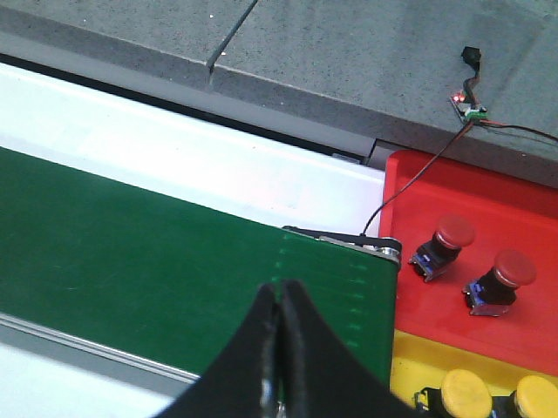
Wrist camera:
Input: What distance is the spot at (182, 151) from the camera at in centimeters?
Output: 55.4 centimetres
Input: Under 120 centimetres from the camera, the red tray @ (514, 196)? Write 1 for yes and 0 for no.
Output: 1
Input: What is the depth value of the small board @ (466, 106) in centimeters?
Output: 51.3 centimetres
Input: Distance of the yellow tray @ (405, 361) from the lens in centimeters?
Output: 40.7 centimetres
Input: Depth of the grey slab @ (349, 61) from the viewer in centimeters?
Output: 56.4 centimetres
